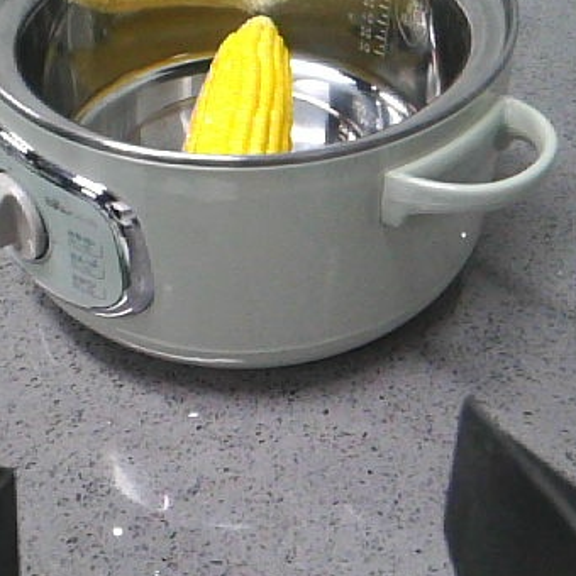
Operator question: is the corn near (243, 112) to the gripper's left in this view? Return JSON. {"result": false}
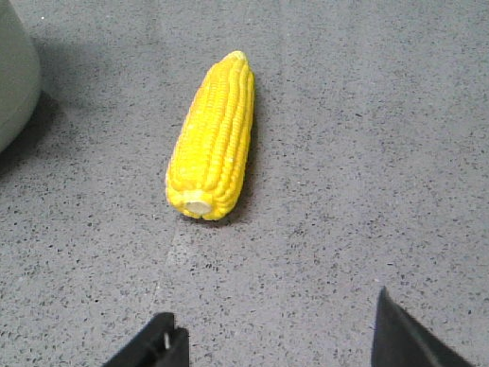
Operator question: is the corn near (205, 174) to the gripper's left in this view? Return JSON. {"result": true}
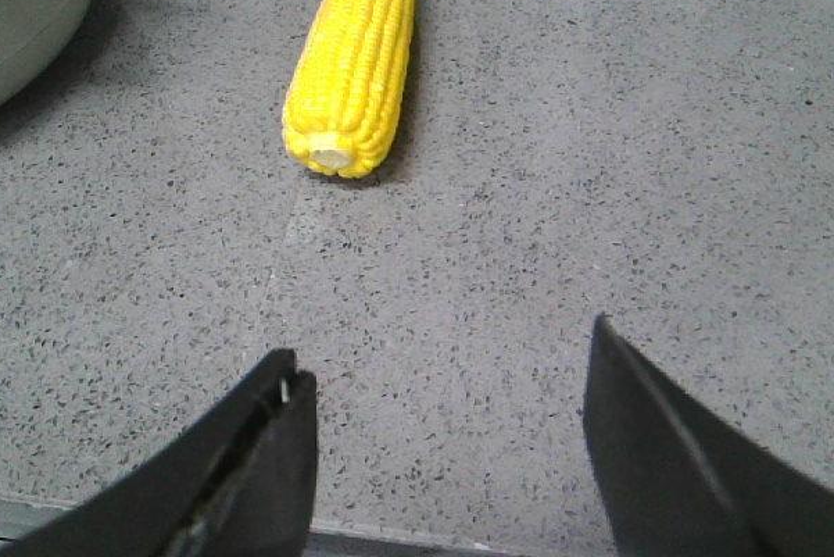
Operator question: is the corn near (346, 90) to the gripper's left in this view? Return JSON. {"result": true}
